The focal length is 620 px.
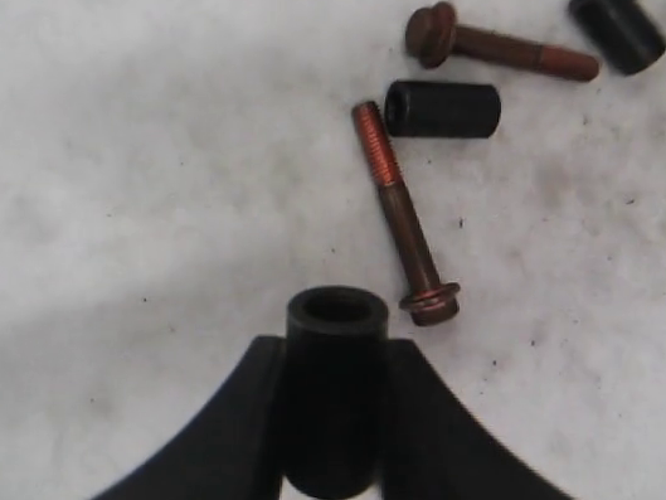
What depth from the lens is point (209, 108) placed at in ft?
0.610

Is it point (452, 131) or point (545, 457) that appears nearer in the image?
point (452, 131)

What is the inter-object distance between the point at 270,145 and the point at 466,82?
7.3cm

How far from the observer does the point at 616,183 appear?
0.234m

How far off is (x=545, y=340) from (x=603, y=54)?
0.108 metres

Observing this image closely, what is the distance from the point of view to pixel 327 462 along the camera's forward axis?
110mm

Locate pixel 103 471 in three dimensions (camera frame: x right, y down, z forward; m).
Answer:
(-0.065, 0.063, 0.181)

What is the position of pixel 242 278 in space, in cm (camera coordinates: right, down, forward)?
(-2.8, 0.9, 19.2)

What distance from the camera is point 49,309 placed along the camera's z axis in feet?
0.573

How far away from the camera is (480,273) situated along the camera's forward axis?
0.715 ft

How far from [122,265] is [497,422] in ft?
0.450

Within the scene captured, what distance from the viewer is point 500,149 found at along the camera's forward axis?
0.716ft

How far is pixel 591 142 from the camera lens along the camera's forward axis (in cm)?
23.0

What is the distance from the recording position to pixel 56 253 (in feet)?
0.573

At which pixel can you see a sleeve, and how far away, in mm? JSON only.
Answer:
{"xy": [334, 438], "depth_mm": 108}

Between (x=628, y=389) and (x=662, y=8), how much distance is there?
14.6 centimetres

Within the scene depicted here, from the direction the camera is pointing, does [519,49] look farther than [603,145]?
No
